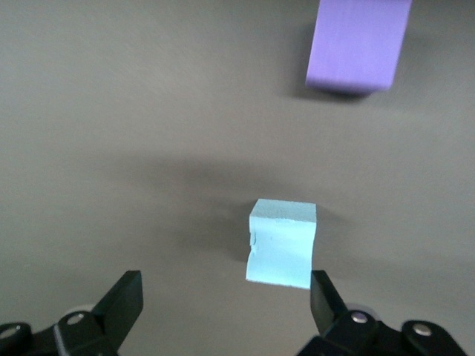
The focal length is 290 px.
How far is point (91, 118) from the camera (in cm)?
33.0
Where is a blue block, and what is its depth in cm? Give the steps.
Pixel: (283, 245)
Edge pixels: (249, 240), (313, 246)
Apparent size = sqrt((313 - 249)^2 + (246 - 240)^2) = 64 px
Real size: about 5.4 cm
Distance = focal length * real size / apparent size = 290 * 5.4 / 64 = 24.5 cm
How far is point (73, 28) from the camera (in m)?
0.313
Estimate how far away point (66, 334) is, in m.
0.097
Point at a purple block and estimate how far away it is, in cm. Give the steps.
Pixel: (358, 45)
Edge pixels: (313, 35), (400, 50)
Apparent size = sqrt((400 - 313)^2 + (50 - 35)^2) = 88 px
Real size: about 6.3 cm
Distance = focal length * real size / apparent size = 290 * 6.3 / 88 = 20.8 cm
